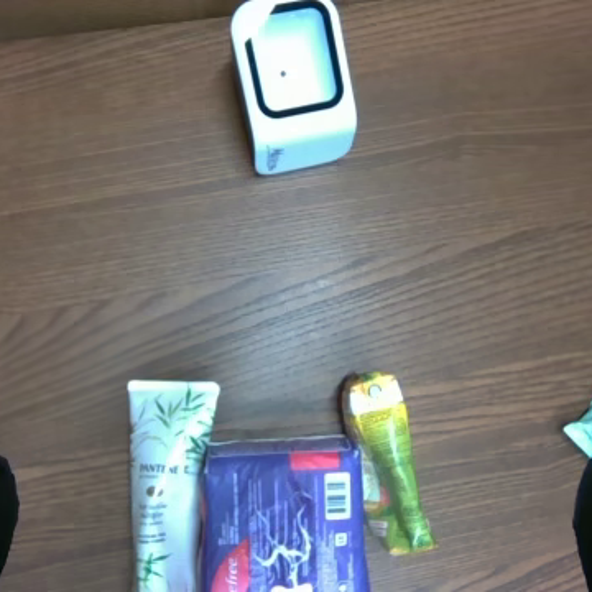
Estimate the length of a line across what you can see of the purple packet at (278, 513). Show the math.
Physical span ≈ 11.6 cm
Endpoints: (206, 513), (362, 513)
Span in pixels = 362 - 206 = 156 px
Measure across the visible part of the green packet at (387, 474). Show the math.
Physical span ≈ 14.4 cm
Endpoints: (366, 374), (405, 553)
Span in pixels = sqrt((405 - 366)^2 + (553 - 374)^2) = 183 px
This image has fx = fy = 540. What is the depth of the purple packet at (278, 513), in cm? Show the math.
Depth = focal length * physical span / span in pixels = 540 * 11.6 / 156 = 40.2 cm
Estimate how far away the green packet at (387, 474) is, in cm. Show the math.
Depth = focal length * physical span / span in pixels = 540 * 14.4 / 183 = 42.5 cm
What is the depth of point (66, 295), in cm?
45.5
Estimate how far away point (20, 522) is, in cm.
42.1
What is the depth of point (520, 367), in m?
0.483
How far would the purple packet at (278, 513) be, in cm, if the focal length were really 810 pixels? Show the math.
Depth = focal length * physical span / span in pixels = 810 * 11.6 / 156 = 60.2 cm
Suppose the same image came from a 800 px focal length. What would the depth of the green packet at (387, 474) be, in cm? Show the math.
Depth = focal length * physical span / span in pixels = 800 * 14.4 / 183 = 63.0 cm
